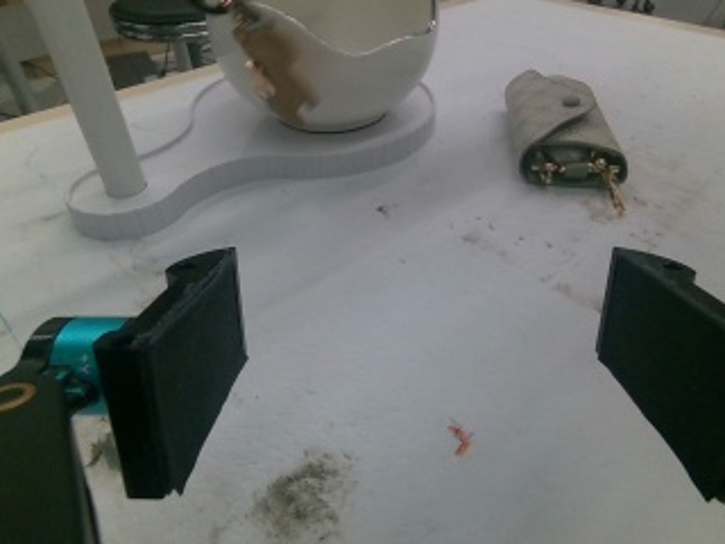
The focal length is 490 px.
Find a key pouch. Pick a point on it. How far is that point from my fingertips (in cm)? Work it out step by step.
Where the fingertips would meet: pixel (420, 304), depth ≈ 11.4 cm
Key pouch: pixel (563, 130), depth ≈ 28.2 cm
Forward = object depth − fingertip depth = 28.2 − 11.4 = 16.8 cm
Right of the fingertips ≈ 9.6 cm
Down from the fingertips ≈ -8.9 cm
Total distance = √(forward² + right² + down²) = √(16.8² + 9.6² + (-8.9)²) = 21.3 cm
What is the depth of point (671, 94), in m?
0.411
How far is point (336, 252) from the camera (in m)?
0.237
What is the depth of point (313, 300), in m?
0.211
